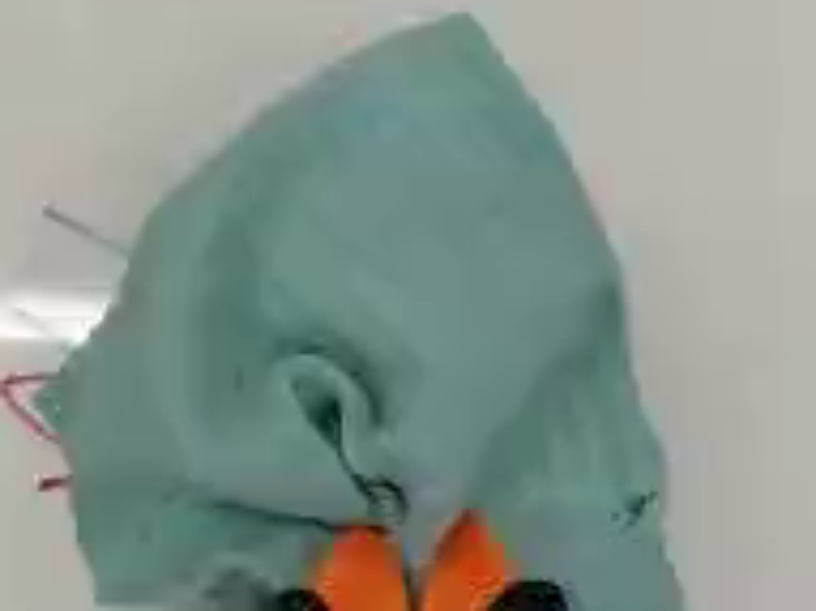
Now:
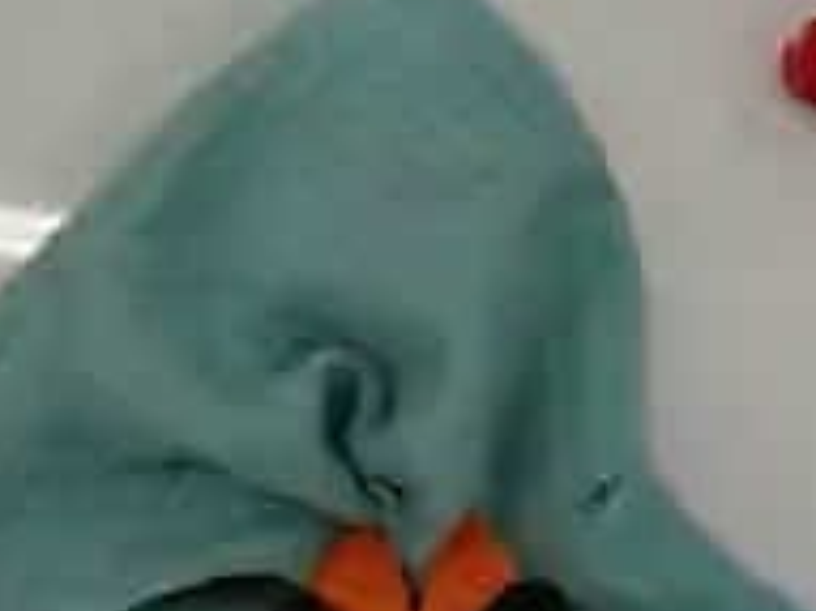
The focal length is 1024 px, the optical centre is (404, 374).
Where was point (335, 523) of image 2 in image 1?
moved
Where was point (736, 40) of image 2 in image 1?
out of view
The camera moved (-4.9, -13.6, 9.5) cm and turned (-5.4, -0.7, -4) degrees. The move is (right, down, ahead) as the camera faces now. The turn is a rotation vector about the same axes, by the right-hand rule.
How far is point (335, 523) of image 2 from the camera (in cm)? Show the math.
Same point in image 1: it moved, so can't triangulate
Depth by eye: about 17.3 cm
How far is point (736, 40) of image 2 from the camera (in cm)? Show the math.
Same point in image 1: out of view, so can't triangulate
Depth by eye: about 21.9 cm
